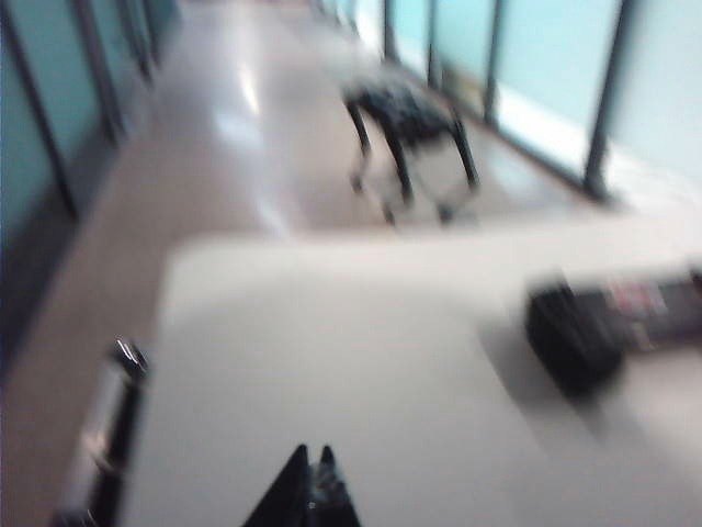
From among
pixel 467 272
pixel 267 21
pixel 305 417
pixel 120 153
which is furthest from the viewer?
pixel 267 21

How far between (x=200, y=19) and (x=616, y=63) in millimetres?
5374

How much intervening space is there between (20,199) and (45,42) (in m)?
0.804

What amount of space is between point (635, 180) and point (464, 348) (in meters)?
2.259

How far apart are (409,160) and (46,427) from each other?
2089mm

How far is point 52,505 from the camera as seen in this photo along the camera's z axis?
1.051 m

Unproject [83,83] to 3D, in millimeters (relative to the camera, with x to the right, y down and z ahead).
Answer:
(-1357, -888, 2456)

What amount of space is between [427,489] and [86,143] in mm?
2565

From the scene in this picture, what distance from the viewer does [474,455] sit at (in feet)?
1.135

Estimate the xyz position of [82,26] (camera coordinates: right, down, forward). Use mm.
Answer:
(-1391, -1192, 2501)

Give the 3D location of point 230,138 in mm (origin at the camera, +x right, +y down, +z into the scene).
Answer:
(-787, -766, 3033)

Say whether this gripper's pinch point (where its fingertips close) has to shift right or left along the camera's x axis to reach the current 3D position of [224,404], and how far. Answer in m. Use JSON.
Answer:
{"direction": "left", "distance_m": 0.095}

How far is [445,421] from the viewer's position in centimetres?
37.0

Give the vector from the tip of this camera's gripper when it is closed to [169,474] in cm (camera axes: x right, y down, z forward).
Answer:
(-11.7, 10.1, 23.7)

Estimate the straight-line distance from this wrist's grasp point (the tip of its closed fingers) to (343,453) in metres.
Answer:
0.267

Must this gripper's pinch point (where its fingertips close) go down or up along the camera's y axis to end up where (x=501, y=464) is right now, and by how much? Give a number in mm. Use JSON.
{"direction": "down", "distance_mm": 98}

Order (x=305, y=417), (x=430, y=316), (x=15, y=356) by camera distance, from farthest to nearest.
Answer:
(x=15, y=356) → (x=430, y=316) → (x=305, y=417)

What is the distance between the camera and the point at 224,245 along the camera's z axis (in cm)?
58.3

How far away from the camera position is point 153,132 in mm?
3118

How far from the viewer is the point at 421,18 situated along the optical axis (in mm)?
3888

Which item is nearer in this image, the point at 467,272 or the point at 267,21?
the point at 467,272

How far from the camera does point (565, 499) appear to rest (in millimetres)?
319

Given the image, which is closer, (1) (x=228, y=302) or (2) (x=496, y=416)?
(2) (x=496, y=416)

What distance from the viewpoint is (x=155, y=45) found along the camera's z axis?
4.402 metres

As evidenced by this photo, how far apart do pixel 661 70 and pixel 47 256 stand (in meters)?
2.331

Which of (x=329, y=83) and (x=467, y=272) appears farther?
(x=329, y=83)

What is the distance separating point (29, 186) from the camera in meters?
1.691
